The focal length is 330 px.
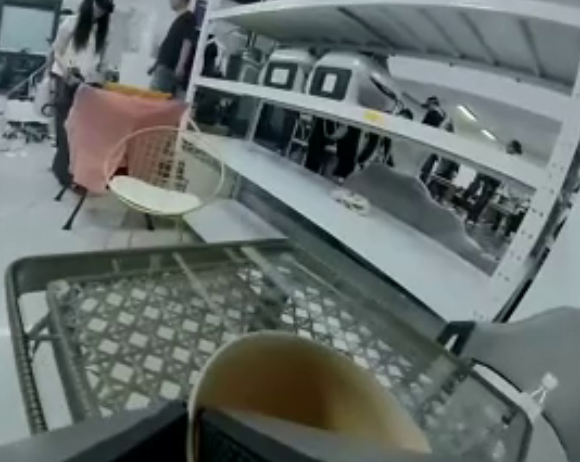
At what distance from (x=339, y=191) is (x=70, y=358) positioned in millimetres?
1358

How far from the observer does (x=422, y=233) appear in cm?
159.0

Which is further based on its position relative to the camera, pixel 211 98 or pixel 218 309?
pixel 211 98

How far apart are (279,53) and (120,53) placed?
11.638 feet

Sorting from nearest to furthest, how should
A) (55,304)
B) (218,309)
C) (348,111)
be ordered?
(55,304), (218,309), (348,111)

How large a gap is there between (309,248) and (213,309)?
1667 mm

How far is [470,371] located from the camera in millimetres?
562

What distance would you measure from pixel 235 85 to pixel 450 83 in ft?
20.367

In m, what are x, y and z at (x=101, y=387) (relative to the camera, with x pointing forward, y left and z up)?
(0.267, 0.181, -0.161)

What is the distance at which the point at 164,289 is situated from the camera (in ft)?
1.516

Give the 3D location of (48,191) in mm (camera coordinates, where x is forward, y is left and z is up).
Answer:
(1992, 1782, 323)

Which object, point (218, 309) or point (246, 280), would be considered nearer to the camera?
point (218, 309)

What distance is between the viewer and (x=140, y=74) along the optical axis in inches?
161.77

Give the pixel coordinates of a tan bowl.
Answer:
[296, 389]

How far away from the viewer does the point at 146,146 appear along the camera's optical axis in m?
1.655

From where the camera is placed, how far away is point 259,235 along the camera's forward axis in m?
2.163

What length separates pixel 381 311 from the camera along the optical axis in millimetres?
660

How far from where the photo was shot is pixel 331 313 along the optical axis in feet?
1.965

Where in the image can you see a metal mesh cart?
(146, 317)
